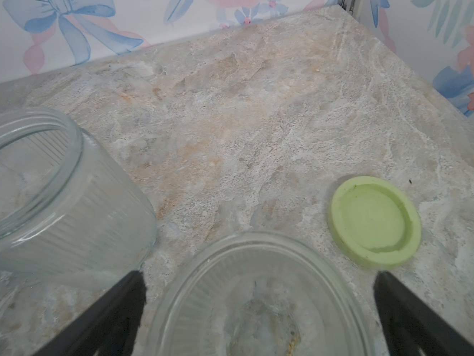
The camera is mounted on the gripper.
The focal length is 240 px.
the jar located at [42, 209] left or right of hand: Left
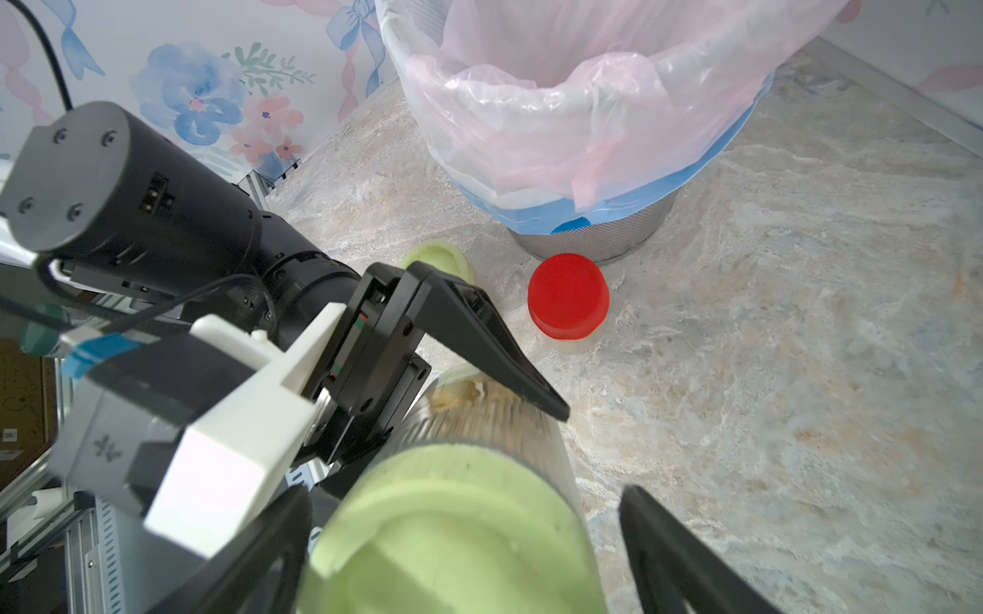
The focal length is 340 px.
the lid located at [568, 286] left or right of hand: Right
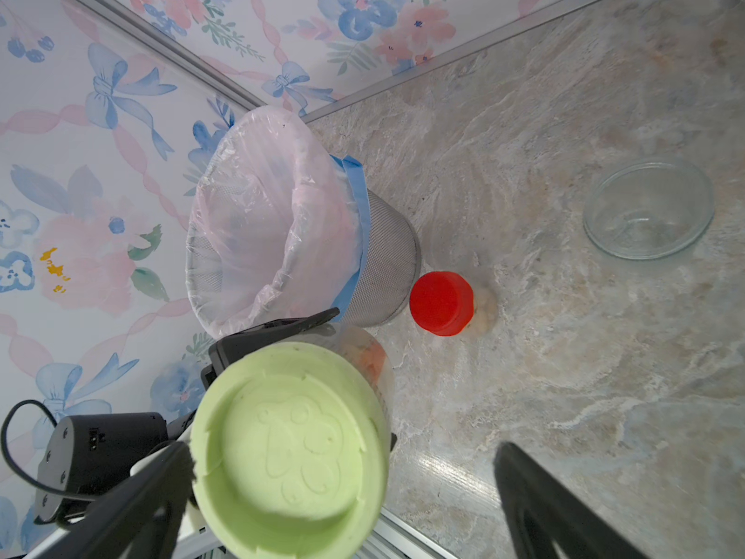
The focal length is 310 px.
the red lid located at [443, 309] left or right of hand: Right
